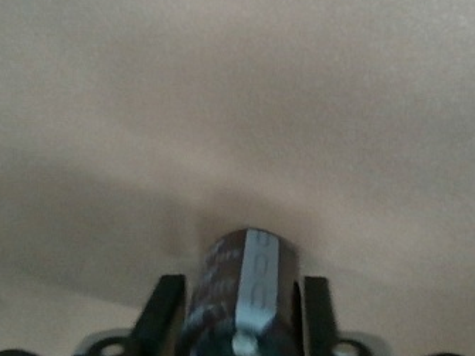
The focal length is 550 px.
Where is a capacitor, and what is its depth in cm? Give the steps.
Pixel: (240, 314)
Edges: (184, 322), (298, 315)
Apparent size = sqrt((298 - 184)**2 + (322 - 315)**2) = 114 px
Physical size ~ 2.7 cm
Distance from the camera = focal length * physical size / apparent size = 550 * 2.7 / 114 = 13.0 cm
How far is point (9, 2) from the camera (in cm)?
14.1
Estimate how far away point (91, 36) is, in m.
0.144
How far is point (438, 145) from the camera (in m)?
0.156
